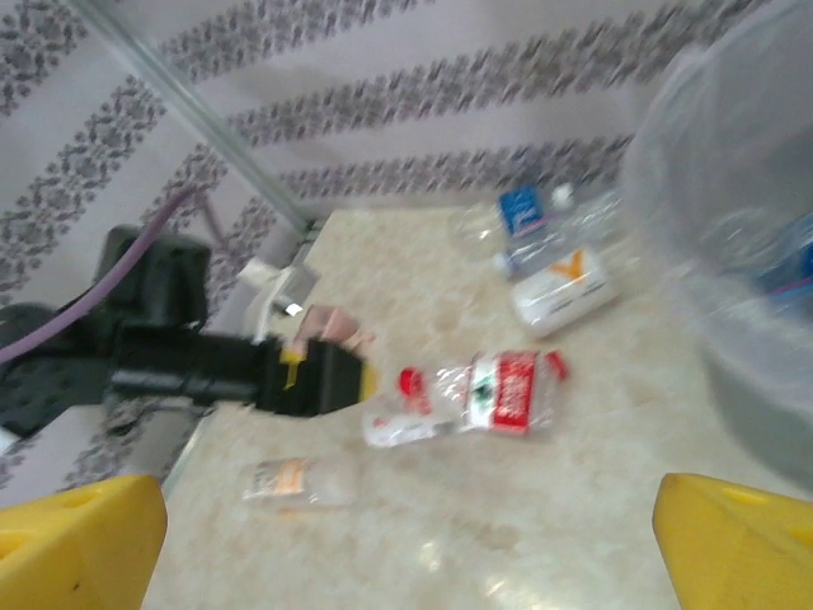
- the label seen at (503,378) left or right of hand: right
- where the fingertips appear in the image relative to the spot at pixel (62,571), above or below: above
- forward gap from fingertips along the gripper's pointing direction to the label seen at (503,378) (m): 0.361
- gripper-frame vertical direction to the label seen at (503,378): down
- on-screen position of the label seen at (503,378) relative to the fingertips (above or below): above
